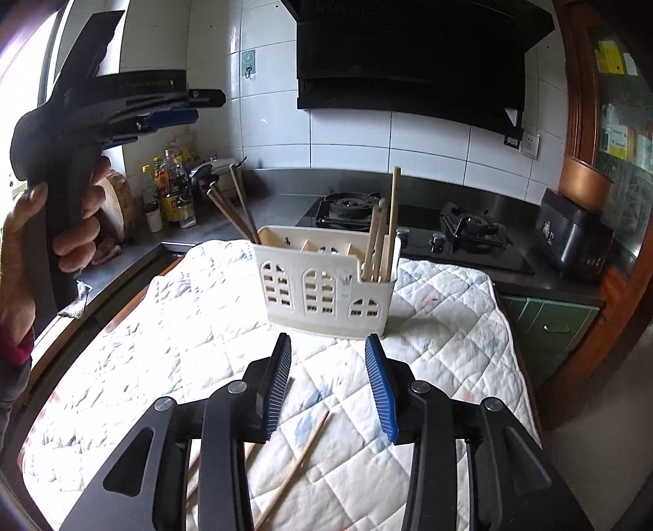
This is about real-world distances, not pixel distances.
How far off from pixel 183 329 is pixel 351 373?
0.947 feet

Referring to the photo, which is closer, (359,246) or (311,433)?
(311,433)

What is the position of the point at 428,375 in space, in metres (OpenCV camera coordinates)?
(0.142, 0.134, 0.308)

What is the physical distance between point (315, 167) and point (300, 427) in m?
1.005

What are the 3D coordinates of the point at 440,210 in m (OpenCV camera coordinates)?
(0.476, -0.278, 0.934)

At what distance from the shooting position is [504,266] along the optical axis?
0.589 m

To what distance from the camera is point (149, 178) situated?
0.830 metres

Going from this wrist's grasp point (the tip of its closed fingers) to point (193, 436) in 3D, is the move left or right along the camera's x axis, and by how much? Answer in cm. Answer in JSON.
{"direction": "left", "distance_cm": 4.5}

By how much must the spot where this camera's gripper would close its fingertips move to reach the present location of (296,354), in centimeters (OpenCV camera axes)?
(-4.3, 7.3, 22.0)

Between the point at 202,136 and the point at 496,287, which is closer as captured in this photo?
the point at 496,287

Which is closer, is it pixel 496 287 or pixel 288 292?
pixel 288 292

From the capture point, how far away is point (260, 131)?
0.965m

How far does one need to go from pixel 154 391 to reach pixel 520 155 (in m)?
1.368

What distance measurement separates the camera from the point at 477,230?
0.705m

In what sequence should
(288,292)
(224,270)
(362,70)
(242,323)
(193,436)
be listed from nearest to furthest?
(193,436) → (288,292) → (242,323) → (224,270) → (362,70)

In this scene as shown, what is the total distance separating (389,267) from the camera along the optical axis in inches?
11.74

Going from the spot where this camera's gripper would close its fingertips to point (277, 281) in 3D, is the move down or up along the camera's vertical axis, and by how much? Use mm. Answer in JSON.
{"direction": "up", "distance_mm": 33}

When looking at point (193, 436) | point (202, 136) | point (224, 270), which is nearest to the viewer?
point (193, 436)

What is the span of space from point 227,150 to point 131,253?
67.7cm

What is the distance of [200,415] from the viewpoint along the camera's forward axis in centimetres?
6.8

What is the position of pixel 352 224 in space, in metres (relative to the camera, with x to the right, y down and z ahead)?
(0.084, -0.169, 0.768)

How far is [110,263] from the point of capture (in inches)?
24.21

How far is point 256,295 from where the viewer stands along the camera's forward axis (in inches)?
18.01

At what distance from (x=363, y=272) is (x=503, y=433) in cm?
25.3

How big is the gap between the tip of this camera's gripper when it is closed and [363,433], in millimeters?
190

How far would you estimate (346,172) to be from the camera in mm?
980

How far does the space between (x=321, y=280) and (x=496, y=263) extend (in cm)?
57.5
